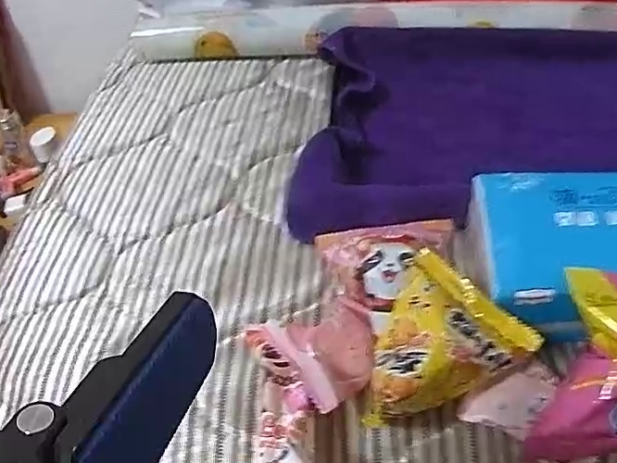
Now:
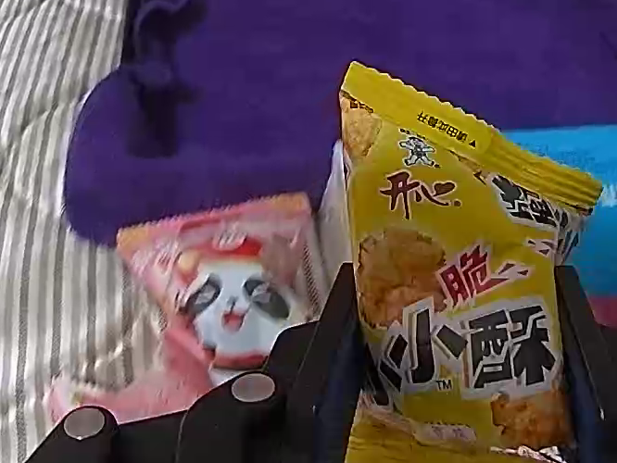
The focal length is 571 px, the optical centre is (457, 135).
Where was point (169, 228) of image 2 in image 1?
[355, 232]
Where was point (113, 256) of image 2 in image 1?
[315, 250]
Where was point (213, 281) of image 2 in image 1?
[379, 254]
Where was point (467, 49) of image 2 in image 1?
[587, 123]
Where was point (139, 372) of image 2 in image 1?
[325, 318]
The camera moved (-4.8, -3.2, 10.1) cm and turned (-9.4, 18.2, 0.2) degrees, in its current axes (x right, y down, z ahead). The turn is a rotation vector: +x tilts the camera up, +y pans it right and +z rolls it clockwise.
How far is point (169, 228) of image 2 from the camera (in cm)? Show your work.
In image 1: (355, 232)
Lens distortion: too large to triangulate
Estimated depth ≈ 19.5 cm
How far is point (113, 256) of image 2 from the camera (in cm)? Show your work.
In image 1: (315, 250)
Lens distortion: too large to triangulate
Estimated depth ≈ 20.3 cm
